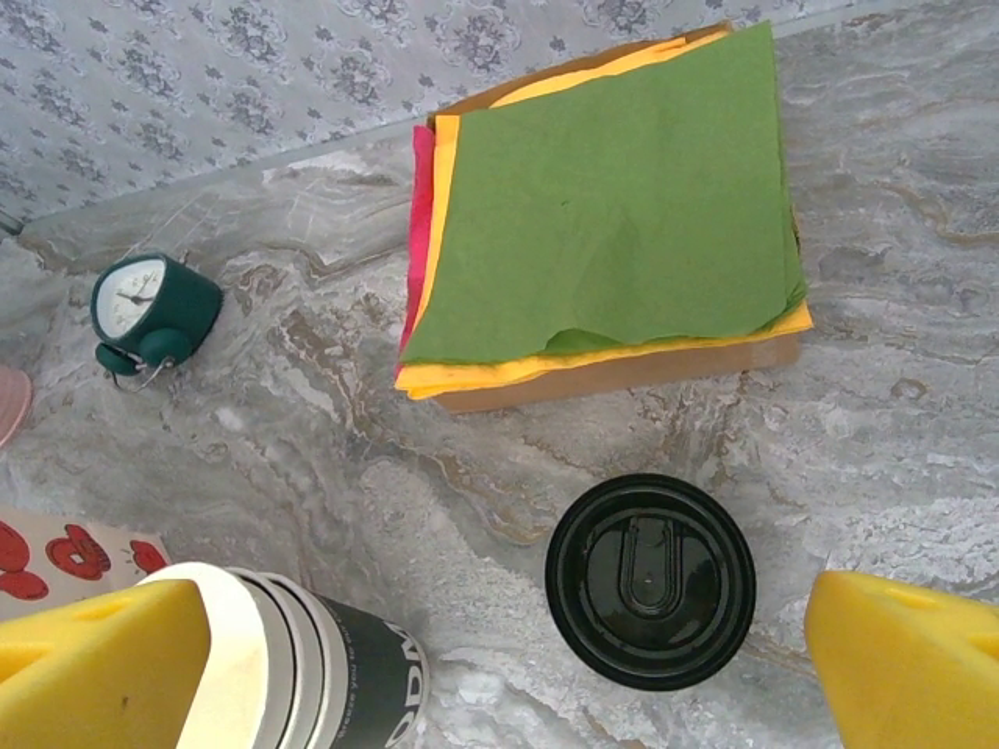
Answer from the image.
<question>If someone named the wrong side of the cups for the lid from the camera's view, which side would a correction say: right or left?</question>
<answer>Right</answer>
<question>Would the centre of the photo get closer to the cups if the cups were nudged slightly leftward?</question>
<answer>No</answer>
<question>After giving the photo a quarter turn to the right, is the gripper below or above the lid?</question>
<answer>Above</answer>
